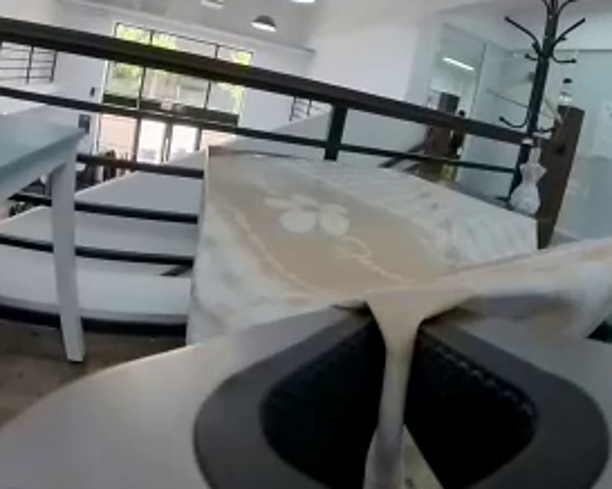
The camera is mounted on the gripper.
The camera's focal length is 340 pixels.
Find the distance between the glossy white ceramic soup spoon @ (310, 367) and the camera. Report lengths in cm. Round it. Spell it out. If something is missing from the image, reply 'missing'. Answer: missing
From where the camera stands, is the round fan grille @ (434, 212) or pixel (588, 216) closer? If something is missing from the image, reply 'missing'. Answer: missing
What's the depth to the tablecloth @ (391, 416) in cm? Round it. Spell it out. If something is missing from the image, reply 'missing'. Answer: eleven centimetres
